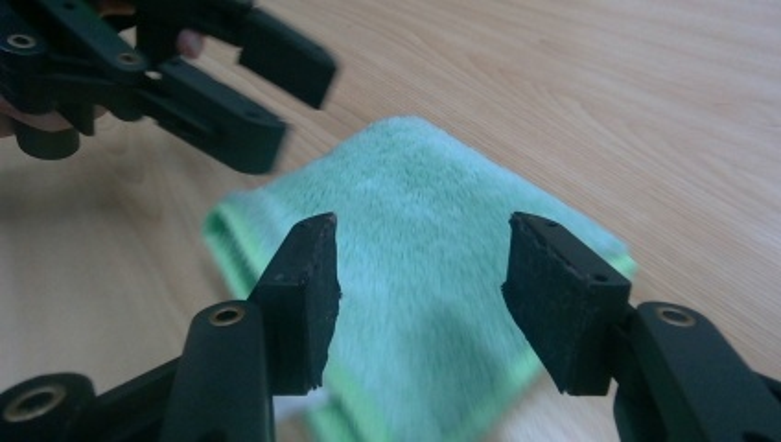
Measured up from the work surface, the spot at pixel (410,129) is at 3.3 cm.
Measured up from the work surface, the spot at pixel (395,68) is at 0.0 cm.
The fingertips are 5.6 cm off the work surface.
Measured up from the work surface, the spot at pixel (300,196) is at 3.1 cm.
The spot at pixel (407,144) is 3.3 cm above the work surface.
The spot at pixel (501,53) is 0.0 cm above the work surface.
